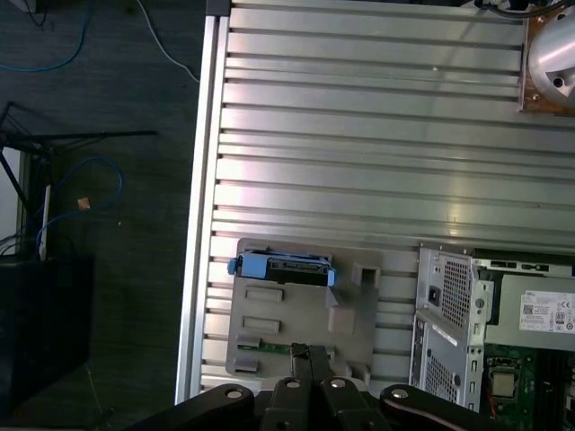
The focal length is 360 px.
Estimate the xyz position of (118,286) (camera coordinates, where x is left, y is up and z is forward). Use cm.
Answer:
(67.5, -26.8, 140.7)

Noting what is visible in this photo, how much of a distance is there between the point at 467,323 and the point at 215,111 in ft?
1.47

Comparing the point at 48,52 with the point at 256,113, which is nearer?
the point at 256,113

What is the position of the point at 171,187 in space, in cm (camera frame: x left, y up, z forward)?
(46.3, 12.9, 140.9)

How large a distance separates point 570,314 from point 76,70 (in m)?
1.73

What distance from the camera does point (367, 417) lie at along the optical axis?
0.284ft

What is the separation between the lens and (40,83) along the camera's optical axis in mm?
1446

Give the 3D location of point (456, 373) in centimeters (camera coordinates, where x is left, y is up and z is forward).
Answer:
(-18.3, -16.6, 38.1)

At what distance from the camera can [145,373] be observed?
1.39 metres

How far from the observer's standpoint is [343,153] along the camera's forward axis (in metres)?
0.54

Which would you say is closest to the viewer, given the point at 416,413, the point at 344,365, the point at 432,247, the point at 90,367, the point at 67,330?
the point at 416,413

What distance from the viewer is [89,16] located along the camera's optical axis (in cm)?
143.9

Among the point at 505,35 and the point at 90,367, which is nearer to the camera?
the point at 505,35

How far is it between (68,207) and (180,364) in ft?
3.83

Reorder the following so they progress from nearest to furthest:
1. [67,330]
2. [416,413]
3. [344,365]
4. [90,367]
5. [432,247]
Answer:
[416,413] < [432,247] < [344,365] < [67,330] < [90,367]

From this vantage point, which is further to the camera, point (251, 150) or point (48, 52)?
point (48, 52)

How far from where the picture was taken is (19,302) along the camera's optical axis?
3.408 ft

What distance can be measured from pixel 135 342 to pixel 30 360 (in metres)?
0.36

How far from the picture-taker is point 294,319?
53.4 centimetres

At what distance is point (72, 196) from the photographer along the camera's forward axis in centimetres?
142.6

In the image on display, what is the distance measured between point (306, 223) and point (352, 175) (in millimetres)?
101

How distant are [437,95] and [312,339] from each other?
1.372ft

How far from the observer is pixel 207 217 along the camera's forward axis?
1.804 feet
